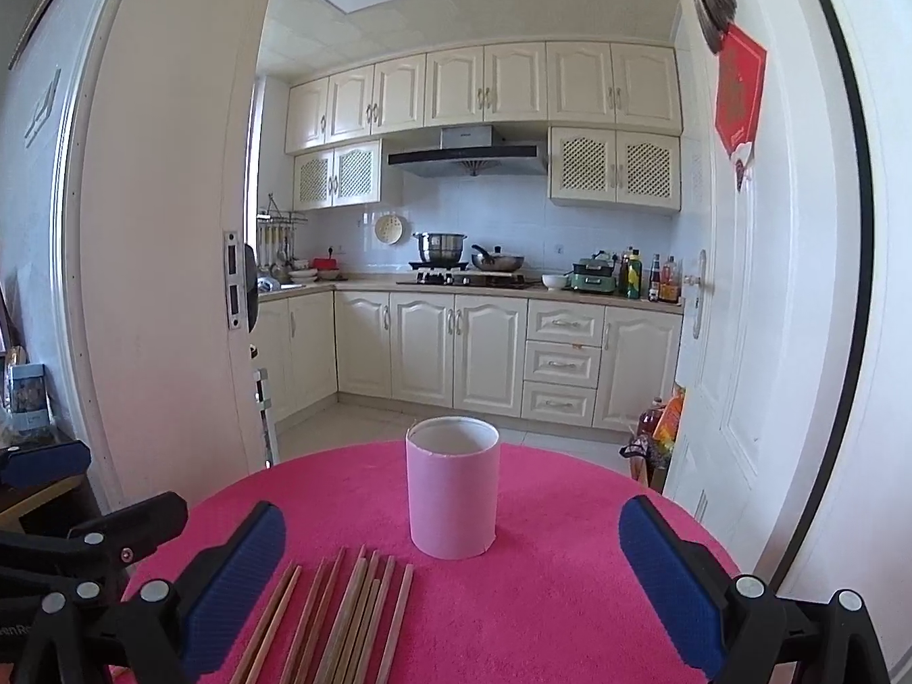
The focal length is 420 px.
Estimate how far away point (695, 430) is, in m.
0.957
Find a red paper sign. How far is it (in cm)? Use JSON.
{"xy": [740, 84], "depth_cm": 49.6}
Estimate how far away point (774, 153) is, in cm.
43.3
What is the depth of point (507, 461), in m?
0.541
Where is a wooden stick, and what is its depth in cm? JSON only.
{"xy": [407, 582], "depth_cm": 32.0}
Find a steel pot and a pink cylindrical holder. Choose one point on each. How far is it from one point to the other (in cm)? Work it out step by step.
Steel pot: at (440, 249), depth ~ 243.8 cm
Pink cylindrical holder: at (463, 527), depth ~ 34.5 cm
Difference across the image ~ 94.0 cm
Depth difference = 243.8 - 34.5 = 209.3 cm
Distance = sqrt(difference across the image**2 + depth difference**2) = sqrt(94.0**2 + 209.3**2) = 229.4 cm
